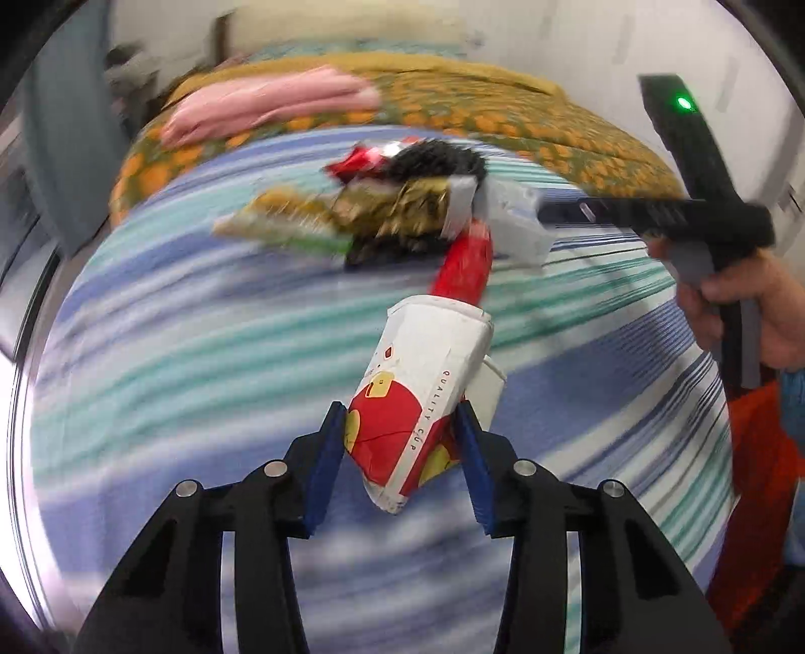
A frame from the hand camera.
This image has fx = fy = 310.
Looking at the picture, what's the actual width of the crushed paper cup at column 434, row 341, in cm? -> 3.7 cm.
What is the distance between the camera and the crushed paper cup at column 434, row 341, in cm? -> 11.8 cm.
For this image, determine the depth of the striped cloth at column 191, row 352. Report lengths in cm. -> 15.0 cm.
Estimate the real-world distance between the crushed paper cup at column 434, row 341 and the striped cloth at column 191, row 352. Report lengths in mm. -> 139 mm.
